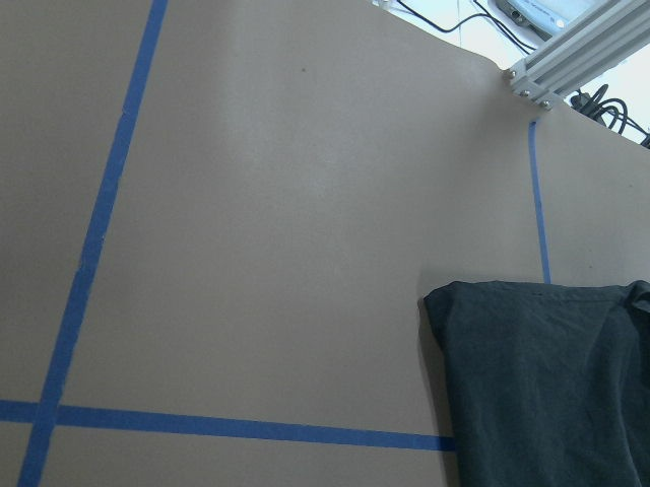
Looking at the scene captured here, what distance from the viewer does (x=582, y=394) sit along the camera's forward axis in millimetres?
425

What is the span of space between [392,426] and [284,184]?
0.191m

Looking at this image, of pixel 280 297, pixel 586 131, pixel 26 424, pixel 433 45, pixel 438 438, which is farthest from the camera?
pixel 586 131

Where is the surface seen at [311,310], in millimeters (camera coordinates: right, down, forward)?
(-10, 45, 331)

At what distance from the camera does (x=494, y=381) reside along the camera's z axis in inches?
14.37

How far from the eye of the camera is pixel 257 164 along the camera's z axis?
13.68 inches

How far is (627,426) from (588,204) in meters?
0.240

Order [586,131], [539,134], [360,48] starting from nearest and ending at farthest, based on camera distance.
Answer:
[360,48]
[539,134]
[586,131]

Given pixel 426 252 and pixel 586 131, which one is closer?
pixel 426 252

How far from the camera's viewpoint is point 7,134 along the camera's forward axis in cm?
27.3

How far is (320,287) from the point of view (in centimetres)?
34.0

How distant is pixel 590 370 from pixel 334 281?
273 mm

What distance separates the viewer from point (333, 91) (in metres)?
0.406

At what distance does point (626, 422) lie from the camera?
0.445 meters

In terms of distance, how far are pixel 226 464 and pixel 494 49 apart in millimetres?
718

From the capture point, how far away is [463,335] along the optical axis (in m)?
0.363

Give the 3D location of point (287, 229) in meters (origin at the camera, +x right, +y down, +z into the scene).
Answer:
(-0.027, -0.012, 0.342)

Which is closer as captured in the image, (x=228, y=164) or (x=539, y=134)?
(x=228, y=164)

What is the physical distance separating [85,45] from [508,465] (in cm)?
42.5

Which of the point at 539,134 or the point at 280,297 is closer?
the point at 280,297

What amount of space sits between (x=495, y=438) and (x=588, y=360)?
151mm

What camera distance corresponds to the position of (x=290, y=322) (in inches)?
12.63

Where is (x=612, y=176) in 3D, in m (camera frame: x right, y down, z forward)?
(0.358, -0.088, 0.586)
